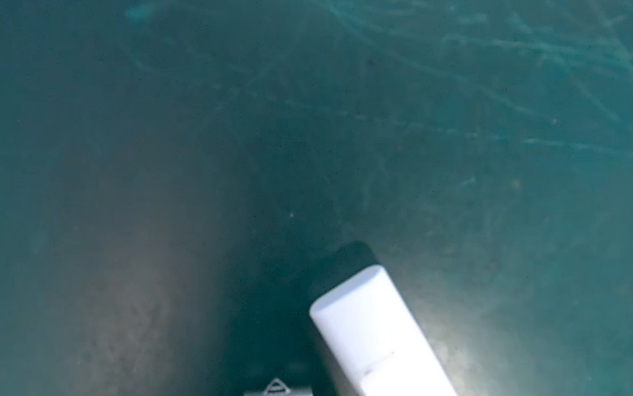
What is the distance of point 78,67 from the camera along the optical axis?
7.2 cm

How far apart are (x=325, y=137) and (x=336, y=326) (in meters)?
0.039

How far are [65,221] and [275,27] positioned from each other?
6.1cm

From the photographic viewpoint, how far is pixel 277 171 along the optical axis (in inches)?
3.15

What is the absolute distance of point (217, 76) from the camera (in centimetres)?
7.5

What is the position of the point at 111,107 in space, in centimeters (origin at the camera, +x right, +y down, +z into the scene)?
(-4.4, -1.8, 7.4)

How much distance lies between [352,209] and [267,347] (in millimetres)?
37

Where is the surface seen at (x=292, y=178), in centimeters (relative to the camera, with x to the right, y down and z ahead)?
(-0.6, -0.4, 8.0)

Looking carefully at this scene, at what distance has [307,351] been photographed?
88 millimetres

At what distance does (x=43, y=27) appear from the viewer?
2.77 inches

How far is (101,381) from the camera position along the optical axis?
85 mm

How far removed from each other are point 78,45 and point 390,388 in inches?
3.81

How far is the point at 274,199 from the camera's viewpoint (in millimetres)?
81

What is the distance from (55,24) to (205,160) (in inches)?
1.52

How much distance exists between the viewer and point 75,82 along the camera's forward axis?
0.238 ft

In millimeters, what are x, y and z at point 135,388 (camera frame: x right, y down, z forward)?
(-46, 45, 86)

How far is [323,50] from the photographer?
0.250 feet

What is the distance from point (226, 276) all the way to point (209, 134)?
30 millimetres
